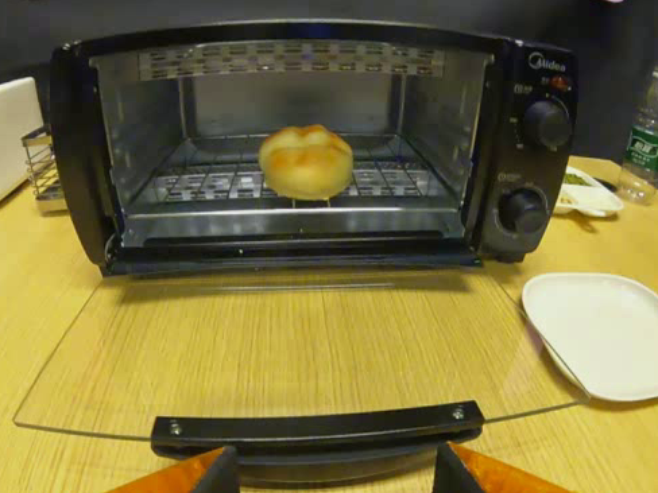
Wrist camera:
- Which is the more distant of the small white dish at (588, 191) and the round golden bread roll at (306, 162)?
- the small white dish
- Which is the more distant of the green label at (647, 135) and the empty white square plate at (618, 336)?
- the green label
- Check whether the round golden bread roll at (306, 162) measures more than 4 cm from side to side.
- yes
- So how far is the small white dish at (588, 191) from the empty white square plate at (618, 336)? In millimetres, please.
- 251 mm
